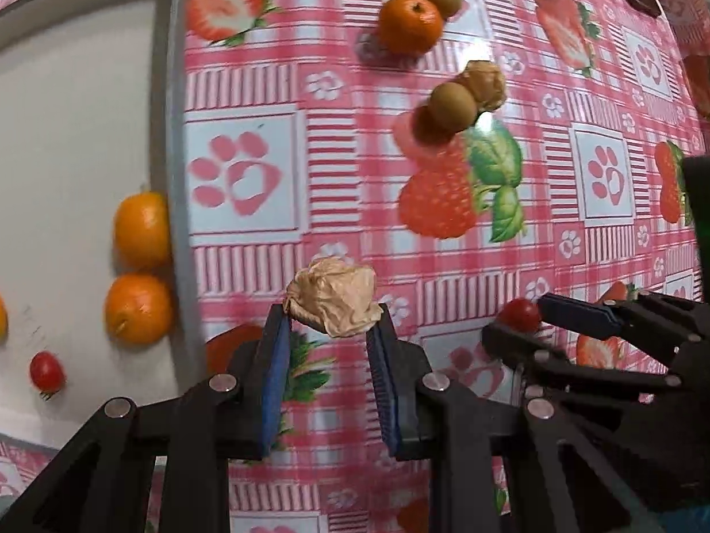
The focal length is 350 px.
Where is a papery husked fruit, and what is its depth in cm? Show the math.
Position in the image: (333, 304)
Edge pixels: (295, 275), (380, 317)
Apparent size = sqrt((380 - 295)^2 + (317 - 275)^2) = 95 px
True size: about 3.0 cm
Depth = focal length * true size / apparent size = 350 * 3.0 / 95 = 11.1 cm
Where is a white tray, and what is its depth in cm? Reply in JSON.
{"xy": [49, 111], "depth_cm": 16.7}
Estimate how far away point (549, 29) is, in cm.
20.4
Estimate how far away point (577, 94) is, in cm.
20.2
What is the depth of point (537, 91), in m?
0.199
